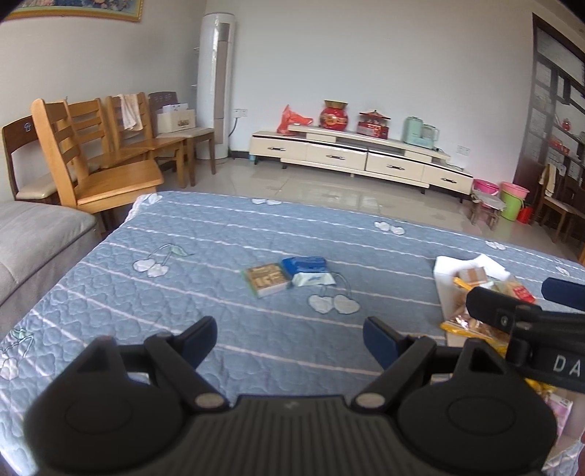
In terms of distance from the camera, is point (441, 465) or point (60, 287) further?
point (60, 287)

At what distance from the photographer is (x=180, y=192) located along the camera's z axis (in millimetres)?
613

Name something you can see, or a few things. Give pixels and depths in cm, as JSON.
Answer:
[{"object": "blue quilt", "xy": [219, 249], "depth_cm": 42.0}]

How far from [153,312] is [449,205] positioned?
2560 mm

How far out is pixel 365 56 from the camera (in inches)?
77.62

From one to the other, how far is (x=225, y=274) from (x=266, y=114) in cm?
256.7

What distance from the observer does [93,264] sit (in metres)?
0.353

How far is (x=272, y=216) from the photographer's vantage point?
0.530m

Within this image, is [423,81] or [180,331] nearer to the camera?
[180,331]

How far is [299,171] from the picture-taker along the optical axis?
99.87 inches

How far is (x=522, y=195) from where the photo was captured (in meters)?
1.928

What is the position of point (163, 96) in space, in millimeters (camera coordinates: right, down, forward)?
(-1046, -1312, 1786)

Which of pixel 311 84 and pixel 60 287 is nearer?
pixel 60 287

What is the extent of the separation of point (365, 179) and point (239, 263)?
2.386 m

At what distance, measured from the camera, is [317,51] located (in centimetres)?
203.6

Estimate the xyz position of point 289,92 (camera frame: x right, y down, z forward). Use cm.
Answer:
(-1.8, -159.0, 231.6)

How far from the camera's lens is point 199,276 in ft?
1.181

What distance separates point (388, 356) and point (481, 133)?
2.965 meters
